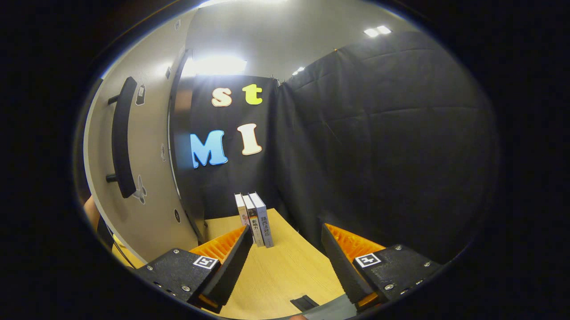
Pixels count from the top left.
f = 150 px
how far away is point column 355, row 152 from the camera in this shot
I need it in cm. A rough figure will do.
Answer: Looks like 67 cm.
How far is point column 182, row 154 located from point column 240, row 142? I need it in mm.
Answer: The distance is about 702 mm.
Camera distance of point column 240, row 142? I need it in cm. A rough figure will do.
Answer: It's 110 cm away.
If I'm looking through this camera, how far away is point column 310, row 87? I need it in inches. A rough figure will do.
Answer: I'd estimate 36 in.
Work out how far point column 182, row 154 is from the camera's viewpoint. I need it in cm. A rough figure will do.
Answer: Depth: 41 cm.
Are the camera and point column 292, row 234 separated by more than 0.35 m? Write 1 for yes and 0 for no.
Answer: 1
